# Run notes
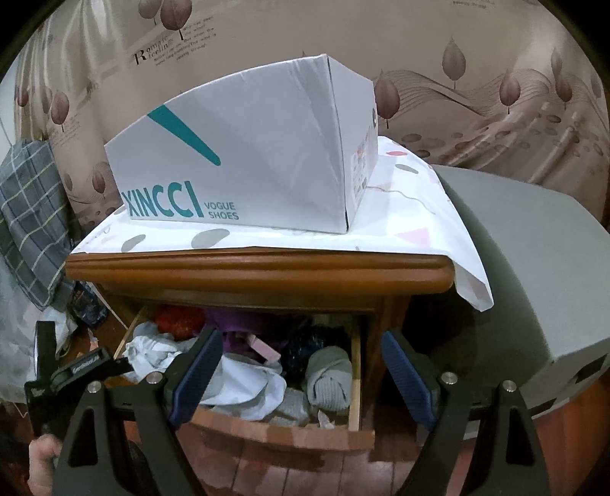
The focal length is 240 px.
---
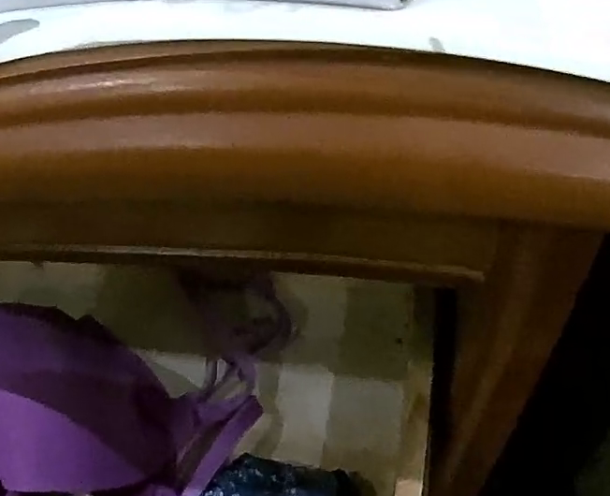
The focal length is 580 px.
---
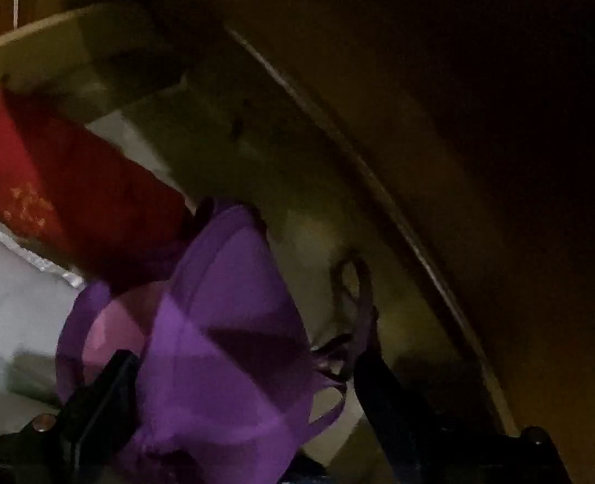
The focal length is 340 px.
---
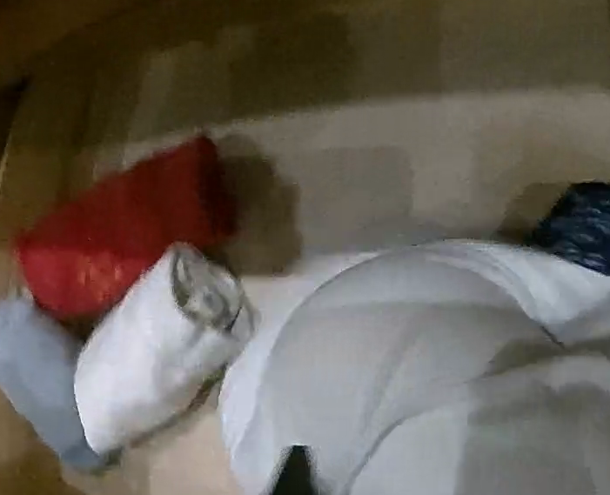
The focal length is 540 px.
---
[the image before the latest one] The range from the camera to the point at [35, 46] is 12.1 cm.
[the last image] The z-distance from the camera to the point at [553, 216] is 16.0 cm.
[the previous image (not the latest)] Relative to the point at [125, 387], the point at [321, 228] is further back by 16.7 cm.
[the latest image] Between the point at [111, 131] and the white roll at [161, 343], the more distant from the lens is the point at [111, 131].
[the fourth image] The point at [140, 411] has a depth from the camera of 21.8 cm.
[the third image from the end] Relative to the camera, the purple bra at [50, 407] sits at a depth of 21.0 cm.
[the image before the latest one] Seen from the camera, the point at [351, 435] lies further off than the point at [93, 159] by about 7.8 cm.
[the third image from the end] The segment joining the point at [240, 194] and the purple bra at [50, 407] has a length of 15.2 cm.
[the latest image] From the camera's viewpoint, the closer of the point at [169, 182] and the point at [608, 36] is the point at [608, 36].
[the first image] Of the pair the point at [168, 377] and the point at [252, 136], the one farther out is the point at [252, 136].
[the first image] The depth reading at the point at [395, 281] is 13.5 cm.
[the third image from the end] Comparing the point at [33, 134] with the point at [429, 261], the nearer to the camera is the point at [33, 134].
